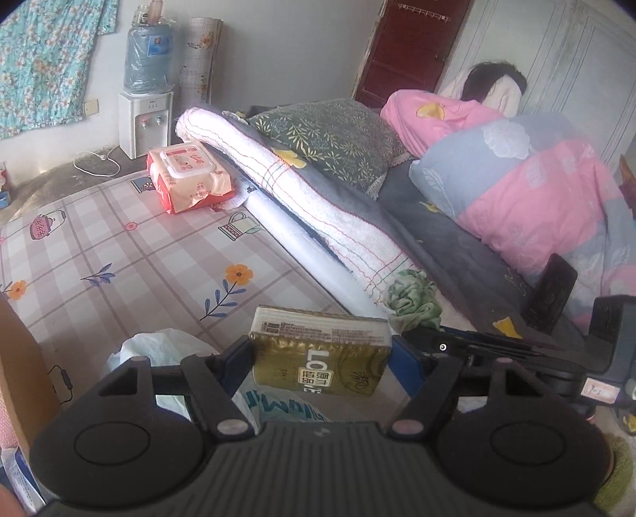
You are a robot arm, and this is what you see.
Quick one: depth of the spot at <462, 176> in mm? Seen from the camera, the spot at <462, 176> lies at a depth of 503 millimetres.
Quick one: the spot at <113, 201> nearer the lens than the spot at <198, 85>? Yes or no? Yes.
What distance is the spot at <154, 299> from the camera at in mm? The camera depth at the spot at <154, 299> is 319 millimetres.
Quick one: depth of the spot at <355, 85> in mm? The photo places the spot at <355, 85> at a depth of 2535 millimetres.
